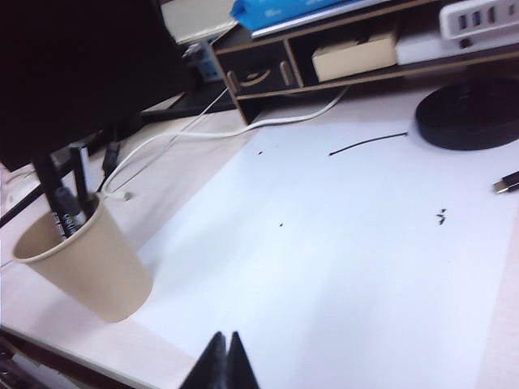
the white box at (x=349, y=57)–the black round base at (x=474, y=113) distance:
0.145 m
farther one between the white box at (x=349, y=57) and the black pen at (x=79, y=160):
The white box
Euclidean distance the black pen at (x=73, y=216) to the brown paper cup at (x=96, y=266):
0.044 m
